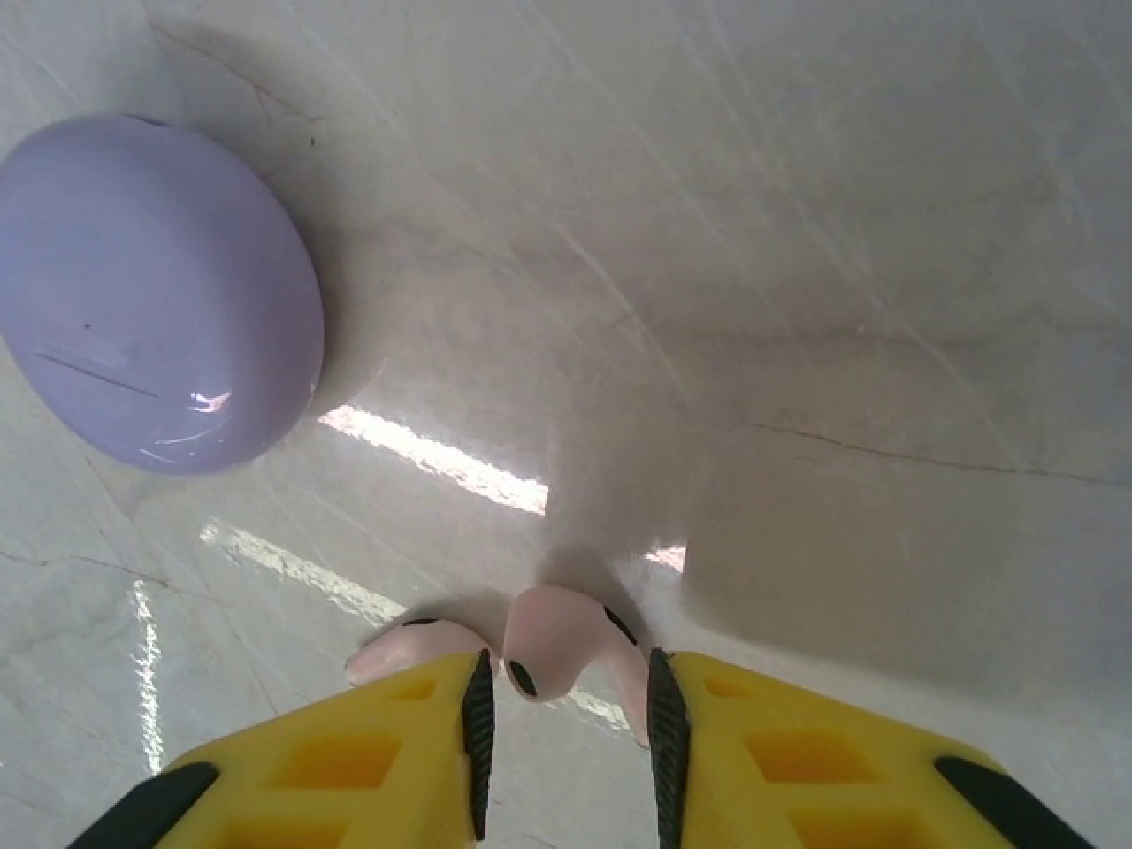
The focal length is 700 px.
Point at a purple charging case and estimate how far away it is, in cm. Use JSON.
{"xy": [163, 308], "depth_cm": 8.4}
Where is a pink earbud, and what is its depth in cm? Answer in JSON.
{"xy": [418, 641], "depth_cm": 11.4}
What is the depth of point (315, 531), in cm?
12.0
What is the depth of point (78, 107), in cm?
10.2
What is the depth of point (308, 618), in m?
0.13
